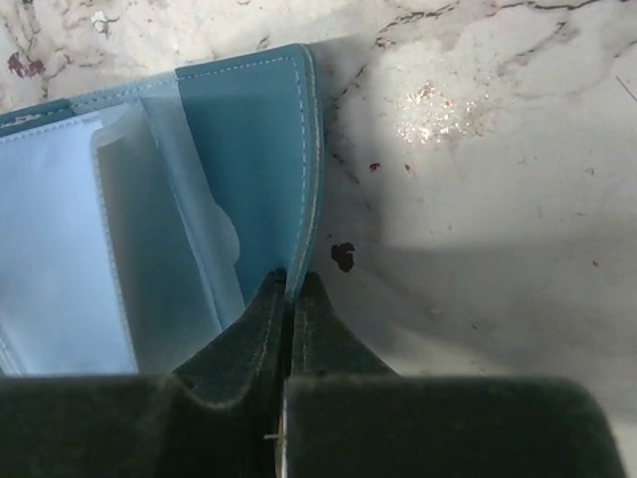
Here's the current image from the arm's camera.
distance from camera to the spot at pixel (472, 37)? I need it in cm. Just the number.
10.2
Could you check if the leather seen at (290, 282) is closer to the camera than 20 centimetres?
Yes
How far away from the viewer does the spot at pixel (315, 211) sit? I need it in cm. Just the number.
13.2
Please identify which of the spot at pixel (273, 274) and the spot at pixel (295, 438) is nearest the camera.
spot at pixel (295, 438)
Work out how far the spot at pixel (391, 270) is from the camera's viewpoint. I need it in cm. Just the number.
14.0
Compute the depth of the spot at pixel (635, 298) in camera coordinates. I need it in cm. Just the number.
10.7
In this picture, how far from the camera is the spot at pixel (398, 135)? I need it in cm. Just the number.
12.1
